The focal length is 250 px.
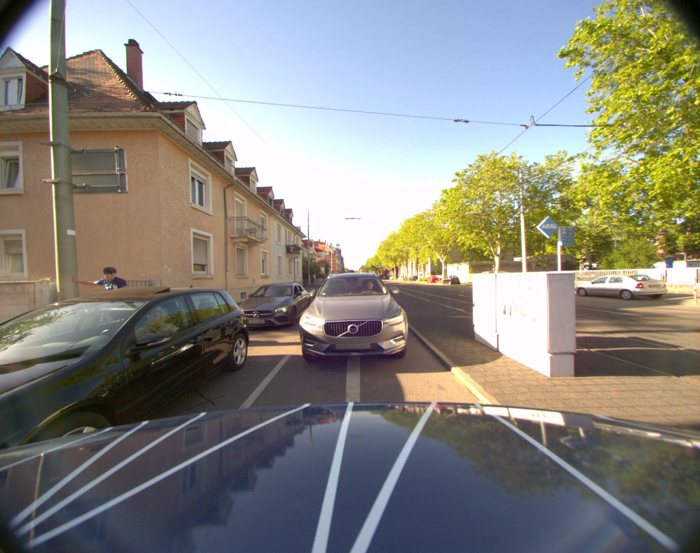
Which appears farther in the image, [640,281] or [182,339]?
[640,281]

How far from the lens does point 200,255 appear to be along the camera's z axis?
39.4 feet

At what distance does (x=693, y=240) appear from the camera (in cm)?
3505

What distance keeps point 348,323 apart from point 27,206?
1362 cm

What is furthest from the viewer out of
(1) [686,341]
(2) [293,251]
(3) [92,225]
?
(2) [293,251]

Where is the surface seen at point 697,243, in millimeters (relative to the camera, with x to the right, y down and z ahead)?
(55492, -5798, 39430)

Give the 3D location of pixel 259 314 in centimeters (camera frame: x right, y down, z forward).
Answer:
(-273, 104, 732)

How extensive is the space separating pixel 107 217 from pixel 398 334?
1161 centimetres

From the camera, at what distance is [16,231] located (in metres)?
9.20

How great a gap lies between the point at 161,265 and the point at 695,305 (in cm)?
2319

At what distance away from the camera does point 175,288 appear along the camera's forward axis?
1003cm

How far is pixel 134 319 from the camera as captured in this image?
104 inches

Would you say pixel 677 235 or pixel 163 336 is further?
pixel 677 235

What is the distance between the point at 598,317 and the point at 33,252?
20242mm

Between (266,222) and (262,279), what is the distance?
492 cm

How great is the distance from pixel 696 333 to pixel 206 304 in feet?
34.9

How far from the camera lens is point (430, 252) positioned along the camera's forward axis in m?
50.7

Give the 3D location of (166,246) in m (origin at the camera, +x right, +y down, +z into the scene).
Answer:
(-7.21, -1.29, 9.58)

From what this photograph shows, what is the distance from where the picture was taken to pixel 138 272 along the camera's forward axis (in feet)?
30.3

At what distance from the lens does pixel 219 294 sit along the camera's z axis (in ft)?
43.1

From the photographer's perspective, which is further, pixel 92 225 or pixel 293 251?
pixel 293 251

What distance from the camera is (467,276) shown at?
42347 millimetres

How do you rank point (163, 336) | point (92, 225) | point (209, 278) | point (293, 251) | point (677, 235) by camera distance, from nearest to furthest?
point (163, 336), point (92, 225), point (209, 278), point (293, 251), point (677, 235)
